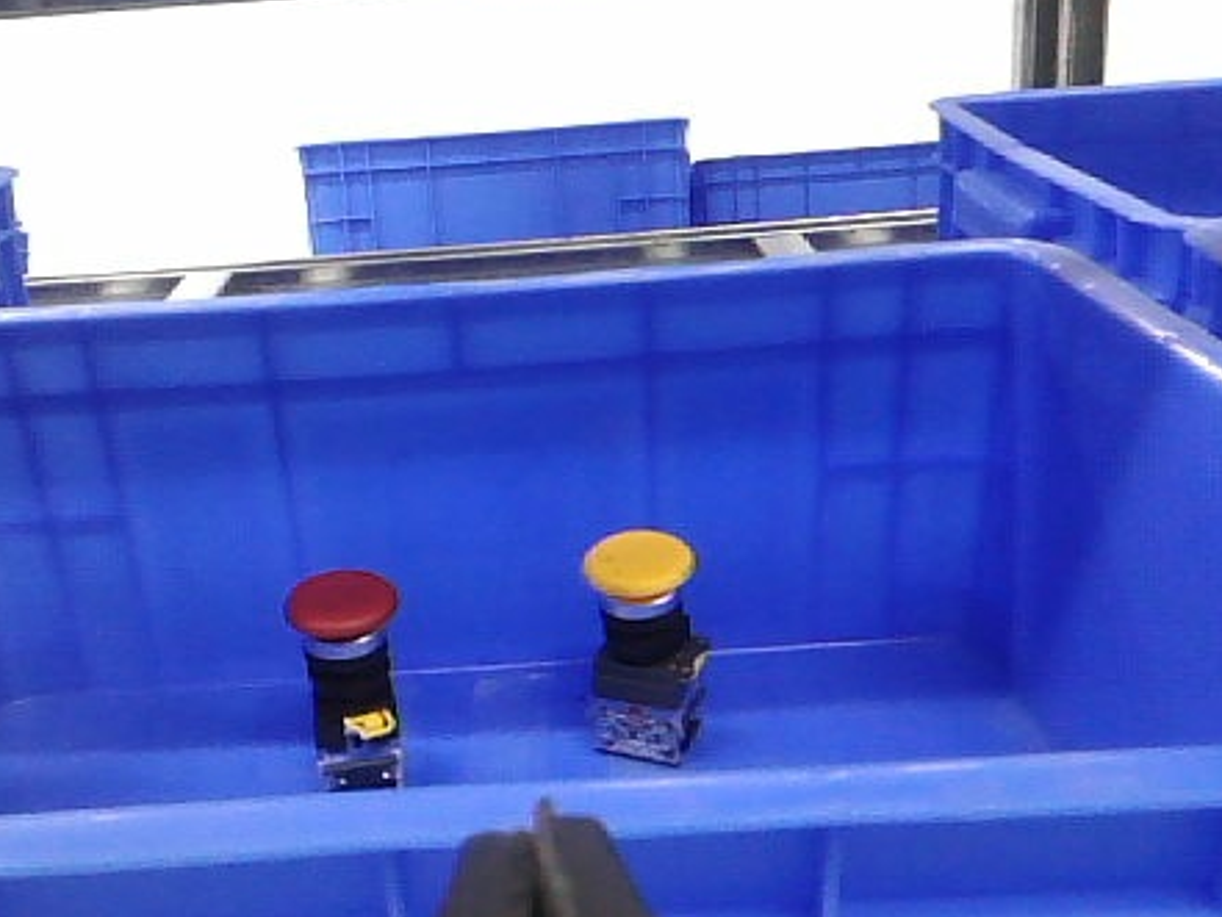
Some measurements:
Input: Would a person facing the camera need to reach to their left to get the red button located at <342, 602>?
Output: No.
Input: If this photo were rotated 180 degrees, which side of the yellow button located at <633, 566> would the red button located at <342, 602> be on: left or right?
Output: Right.
